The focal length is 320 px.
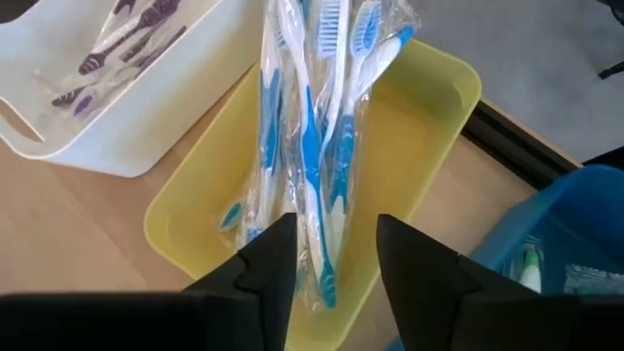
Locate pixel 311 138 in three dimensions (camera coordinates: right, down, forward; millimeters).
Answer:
(0, -21, 180)

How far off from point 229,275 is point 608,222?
233mm

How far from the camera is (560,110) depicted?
112.3cm

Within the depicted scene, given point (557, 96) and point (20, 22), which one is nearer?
point (20, 22)

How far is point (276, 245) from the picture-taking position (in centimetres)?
7.8

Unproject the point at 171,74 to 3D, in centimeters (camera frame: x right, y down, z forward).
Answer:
(-8.9, -6.4, 19.9)

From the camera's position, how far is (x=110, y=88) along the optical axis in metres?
0.251

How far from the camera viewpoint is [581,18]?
1.203 meters

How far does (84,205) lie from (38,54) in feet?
0.410

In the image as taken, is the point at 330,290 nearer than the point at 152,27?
Yes

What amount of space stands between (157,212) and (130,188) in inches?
3.57

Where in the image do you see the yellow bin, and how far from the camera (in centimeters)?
(429,107), 24.3 centimeters

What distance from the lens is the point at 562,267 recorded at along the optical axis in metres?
0.211

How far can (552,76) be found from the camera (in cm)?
115.5

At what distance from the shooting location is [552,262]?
21.3cm

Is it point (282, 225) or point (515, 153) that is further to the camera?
point (515, 153)

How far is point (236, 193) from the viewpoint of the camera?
0.238 m

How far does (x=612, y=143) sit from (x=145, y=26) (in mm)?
1431
